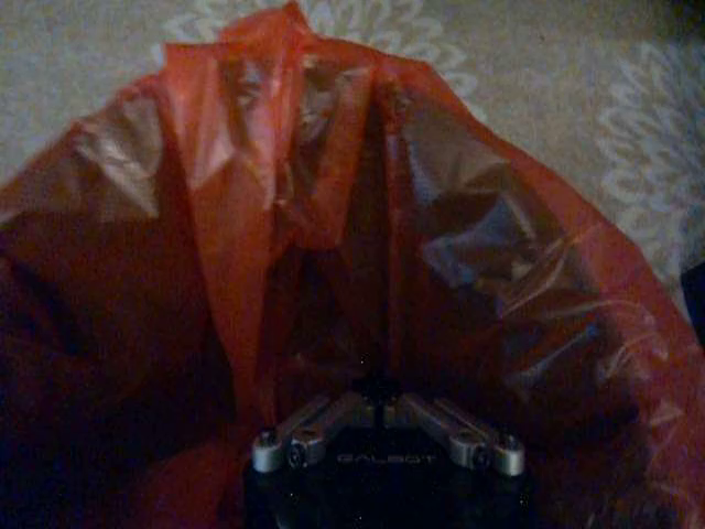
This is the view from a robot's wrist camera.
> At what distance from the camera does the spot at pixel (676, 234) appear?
0.454 meters
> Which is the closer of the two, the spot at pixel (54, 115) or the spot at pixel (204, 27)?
The spot at pixel (54, 115)
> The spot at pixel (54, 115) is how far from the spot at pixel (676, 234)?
0.771 meters
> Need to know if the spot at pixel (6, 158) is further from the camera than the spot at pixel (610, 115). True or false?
False
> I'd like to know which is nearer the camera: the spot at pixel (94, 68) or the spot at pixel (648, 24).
The spot at pixel (94, 68)
